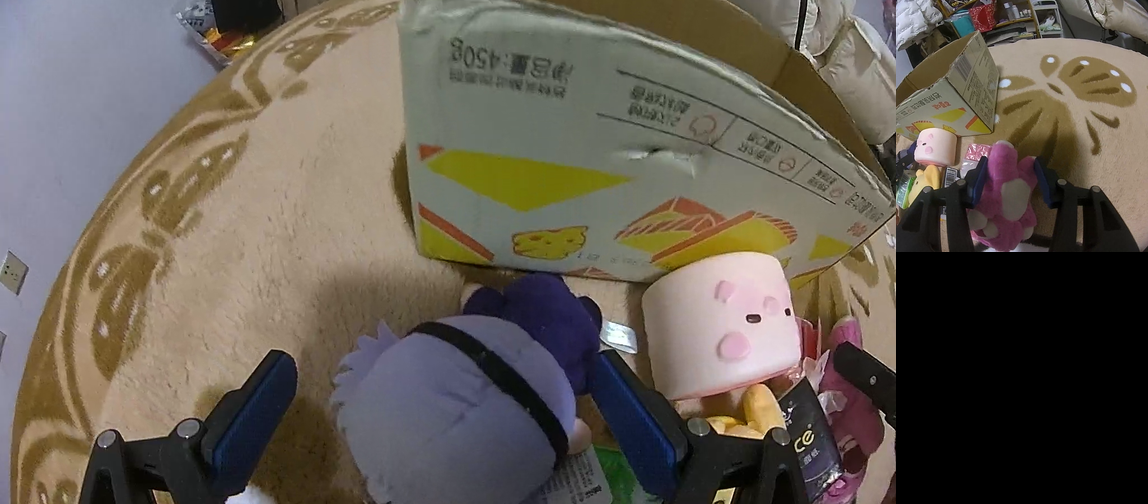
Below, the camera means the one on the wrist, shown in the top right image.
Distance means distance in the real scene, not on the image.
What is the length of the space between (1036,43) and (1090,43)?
192mm

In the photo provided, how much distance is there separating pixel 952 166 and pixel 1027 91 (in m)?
0.181

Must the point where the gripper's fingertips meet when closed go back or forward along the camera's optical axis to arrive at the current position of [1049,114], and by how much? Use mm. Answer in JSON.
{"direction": "forward", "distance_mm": 44}

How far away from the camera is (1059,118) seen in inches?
6.48

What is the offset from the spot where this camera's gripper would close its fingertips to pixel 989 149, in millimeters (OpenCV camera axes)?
(-29, -11, 12)

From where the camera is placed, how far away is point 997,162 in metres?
0.103

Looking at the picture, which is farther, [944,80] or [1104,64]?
[1104,64]

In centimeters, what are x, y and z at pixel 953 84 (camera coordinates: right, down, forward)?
(-6.2, -3.8, 9.1)

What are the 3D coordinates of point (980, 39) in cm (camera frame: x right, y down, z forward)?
(-6.3, -13.9, 14.7)

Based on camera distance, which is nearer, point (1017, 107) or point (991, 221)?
point (991, 221)

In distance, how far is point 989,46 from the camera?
0.911 metres

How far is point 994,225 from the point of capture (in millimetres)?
73

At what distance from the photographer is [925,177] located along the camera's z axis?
117 millimetres

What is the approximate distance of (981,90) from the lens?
0.150 meters

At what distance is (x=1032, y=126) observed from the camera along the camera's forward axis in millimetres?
167

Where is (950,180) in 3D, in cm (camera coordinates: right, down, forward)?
(-8.4, 6.5, 11.3)

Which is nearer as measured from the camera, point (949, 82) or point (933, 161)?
point (949, 82)

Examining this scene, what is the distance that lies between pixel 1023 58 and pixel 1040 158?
0.262m

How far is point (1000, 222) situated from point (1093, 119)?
169 millimetres

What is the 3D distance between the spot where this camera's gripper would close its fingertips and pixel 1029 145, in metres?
0.036

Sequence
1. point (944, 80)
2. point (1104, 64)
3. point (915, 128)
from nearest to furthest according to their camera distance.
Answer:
point (944, 80) < point (915, 128) < point (1104, 64)

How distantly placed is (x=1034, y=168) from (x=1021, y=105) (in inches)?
4.26

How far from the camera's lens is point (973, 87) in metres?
0.128

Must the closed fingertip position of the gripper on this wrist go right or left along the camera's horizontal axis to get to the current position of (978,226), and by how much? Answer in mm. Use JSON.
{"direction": "left", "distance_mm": 22}

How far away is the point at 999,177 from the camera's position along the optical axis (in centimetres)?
9.7

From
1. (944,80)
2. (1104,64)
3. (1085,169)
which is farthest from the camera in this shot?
(1104,64)

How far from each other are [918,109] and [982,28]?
98.3 centimetres
